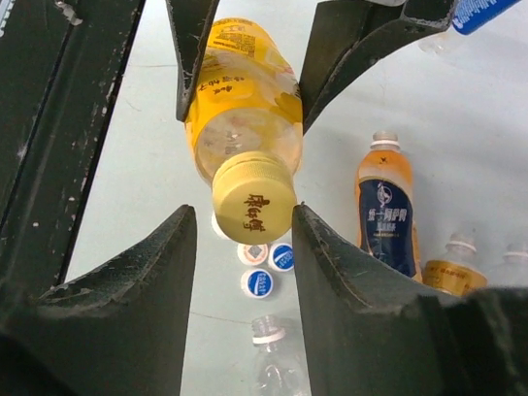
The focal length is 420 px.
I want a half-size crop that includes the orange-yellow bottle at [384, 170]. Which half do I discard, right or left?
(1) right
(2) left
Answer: 2
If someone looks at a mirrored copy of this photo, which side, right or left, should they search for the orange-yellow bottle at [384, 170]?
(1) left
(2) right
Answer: 1
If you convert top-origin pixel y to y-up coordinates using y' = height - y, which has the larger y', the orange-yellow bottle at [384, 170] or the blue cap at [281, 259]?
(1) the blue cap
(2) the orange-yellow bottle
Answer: 2
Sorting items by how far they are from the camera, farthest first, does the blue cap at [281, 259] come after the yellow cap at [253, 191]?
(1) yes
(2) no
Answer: 2
